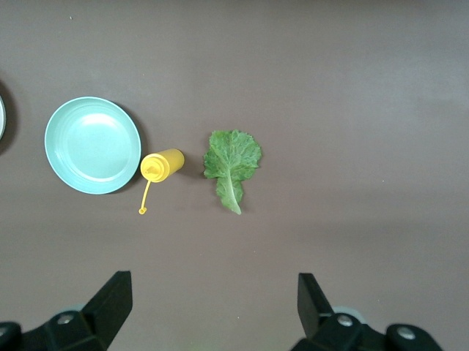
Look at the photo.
Question: how wide would u say the mint-green plate seen at <93, 145> is
Answer: 0.199 m

Question: Which is the more faraway one, the yellow squeeze bottle seen at <162, 165> or the mint-green plate seen at <93, 145>?
Answer: the mint-green plate

Question: I'd like the distance from the camera to the green lettuce leaf seen at <232, 165>.
Answer: 0.576 m

Question: How long would a straight line from the yellow squeeze bottle seen at <162, 165> to the green lettuce leaf seen at <232, 165> be?
Answer: 0.167 m

